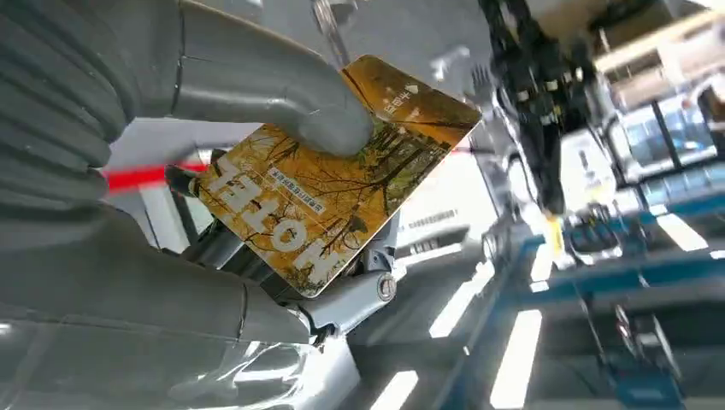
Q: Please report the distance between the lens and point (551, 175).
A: 181 cm
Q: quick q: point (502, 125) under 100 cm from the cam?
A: No
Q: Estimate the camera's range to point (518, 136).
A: 189 cm
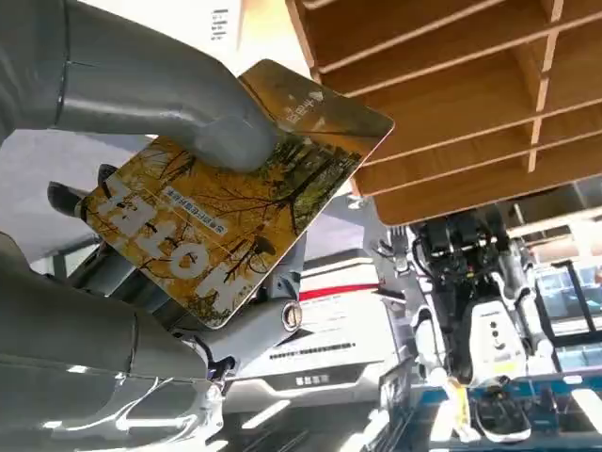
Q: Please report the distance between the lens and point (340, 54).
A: 19 cm
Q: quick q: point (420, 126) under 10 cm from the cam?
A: No
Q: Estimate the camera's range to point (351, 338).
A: 752 cm
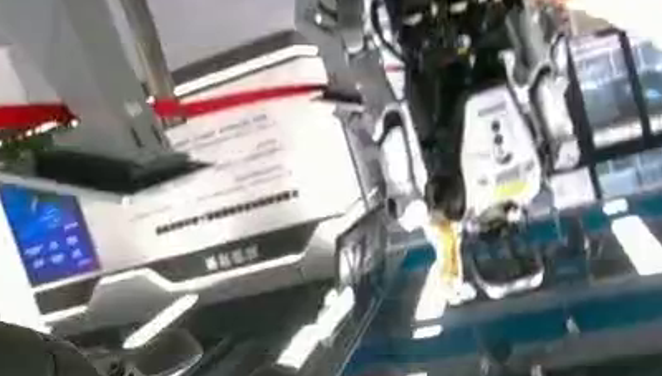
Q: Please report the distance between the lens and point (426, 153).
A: 227 cm
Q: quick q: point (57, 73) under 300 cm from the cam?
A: Yes
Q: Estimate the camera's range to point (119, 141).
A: 148 cm
